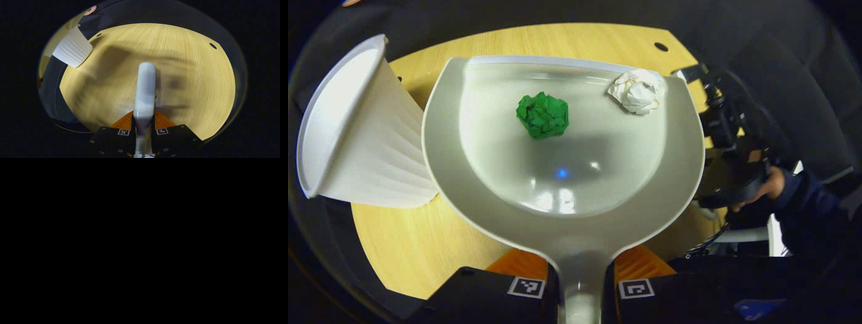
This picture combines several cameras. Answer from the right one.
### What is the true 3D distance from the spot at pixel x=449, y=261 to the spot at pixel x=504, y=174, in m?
0.285 metres

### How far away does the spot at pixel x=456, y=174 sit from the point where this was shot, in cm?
11.5 centimetres

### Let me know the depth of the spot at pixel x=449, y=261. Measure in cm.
26.0 centimetres

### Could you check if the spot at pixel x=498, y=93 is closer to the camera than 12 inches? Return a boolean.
True

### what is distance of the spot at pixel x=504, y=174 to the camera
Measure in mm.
140 millimetres

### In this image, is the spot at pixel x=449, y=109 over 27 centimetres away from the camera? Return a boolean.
False

